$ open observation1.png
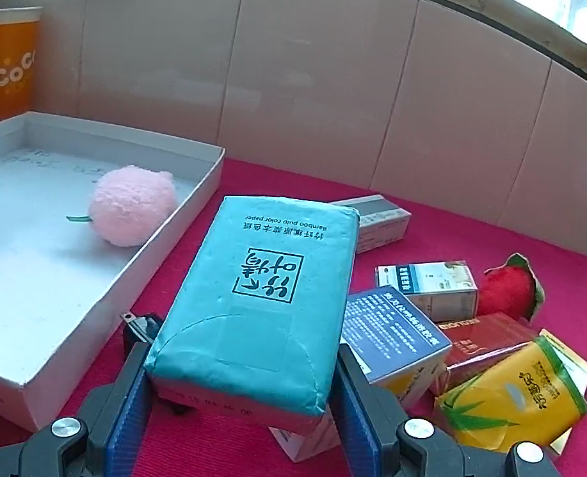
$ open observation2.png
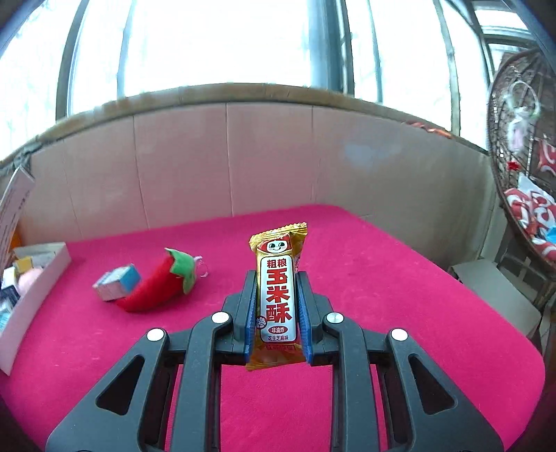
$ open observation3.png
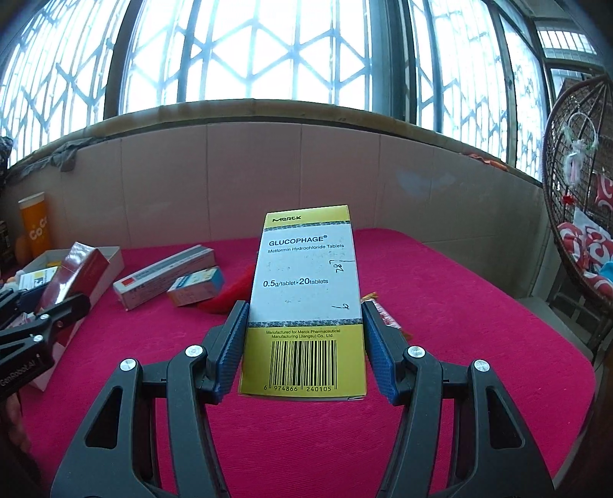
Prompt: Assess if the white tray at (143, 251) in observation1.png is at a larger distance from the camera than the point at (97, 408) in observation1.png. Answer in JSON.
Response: {"value": true}

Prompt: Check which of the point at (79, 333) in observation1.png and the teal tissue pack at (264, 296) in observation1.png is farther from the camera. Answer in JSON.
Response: {"value": "point at (79, 333) in observation1.png"}

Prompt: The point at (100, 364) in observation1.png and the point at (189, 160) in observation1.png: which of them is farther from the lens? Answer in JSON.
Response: {"value": "point at (189, 160) in observation1.png"}

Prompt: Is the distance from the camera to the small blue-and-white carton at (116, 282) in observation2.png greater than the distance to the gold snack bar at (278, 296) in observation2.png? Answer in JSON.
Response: {"value": true}

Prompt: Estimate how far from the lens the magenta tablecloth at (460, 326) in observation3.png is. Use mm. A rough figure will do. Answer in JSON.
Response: {"value_mm": 233}

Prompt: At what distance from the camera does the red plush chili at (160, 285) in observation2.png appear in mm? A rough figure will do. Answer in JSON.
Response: {"value_mm": 216}

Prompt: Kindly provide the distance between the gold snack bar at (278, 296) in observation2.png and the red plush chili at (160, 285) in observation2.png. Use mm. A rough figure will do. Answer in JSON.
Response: {"value_mm": 181}

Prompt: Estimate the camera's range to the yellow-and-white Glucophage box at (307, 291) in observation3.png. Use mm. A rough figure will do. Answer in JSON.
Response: {"value_mm": 114}

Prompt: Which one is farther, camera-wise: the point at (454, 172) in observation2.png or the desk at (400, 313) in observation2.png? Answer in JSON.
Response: {"value": "point at (454, 172) in observation2.png"}

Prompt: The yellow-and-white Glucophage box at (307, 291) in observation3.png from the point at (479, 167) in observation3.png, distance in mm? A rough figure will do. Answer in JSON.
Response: {"value_mm": 871}

